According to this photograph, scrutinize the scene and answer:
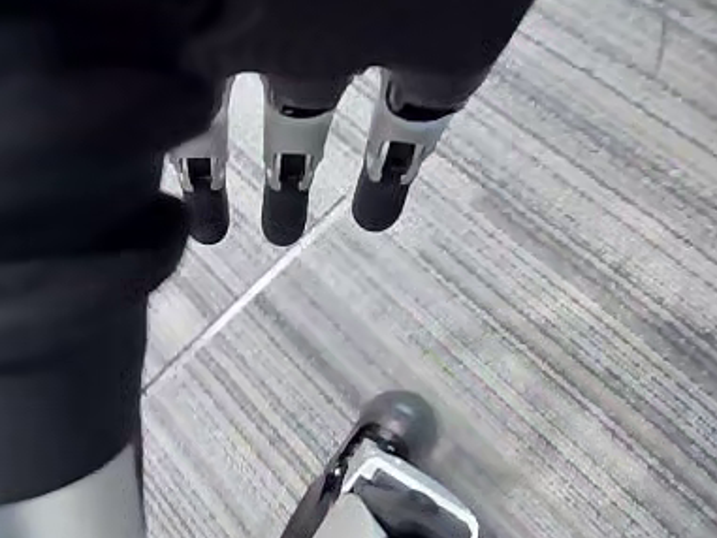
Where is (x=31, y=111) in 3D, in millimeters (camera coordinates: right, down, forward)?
(-27, -13, 43)

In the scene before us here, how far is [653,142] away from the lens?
54.6cm

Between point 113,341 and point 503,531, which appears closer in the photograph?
point 113,341

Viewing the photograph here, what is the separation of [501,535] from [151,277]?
47.3cm

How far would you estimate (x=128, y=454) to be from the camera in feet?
0.220

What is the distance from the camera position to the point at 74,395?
2.20 inches

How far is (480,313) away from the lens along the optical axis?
516 millimetres

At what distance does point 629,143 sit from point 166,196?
1.820ft

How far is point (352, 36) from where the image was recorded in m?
0.080

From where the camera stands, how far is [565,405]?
49.0 cm

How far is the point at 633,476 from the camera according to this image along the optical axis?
1.553ft

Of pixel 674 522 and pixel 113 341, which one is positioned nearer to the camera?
pixel 113 341

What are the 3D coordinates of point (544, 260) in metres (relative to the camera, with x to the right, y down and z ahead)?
(0.155, -0.006, 0.526)

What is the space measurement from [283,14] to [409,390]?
45.0cm

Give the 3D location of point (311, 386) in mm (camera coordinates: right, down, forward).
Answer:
(-42, 105, 503)

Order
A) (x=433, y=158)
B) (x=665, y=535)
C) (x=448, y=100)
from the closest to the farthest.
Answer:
1. (x=448, y=100)
2. (x=665, y=535)
3. (x=433, y=158)

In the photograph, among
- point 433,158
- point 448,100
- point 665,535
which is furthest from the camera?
point 433,158

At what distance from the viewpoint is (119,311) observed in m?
0.057

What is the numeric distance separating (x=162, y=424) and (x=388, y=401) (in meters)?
0.209

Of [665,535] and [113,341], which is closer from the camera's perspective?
[113,341]

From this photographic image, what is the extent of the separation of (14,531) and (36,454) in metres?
0.011

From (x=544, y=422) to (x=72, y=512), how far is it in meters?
0.472

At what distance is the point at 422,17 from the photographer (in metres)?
0.080
